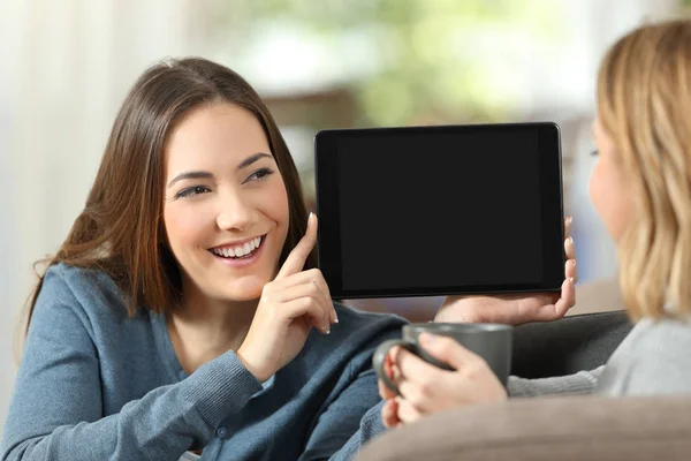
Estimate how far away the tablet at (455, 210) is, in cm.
219.2
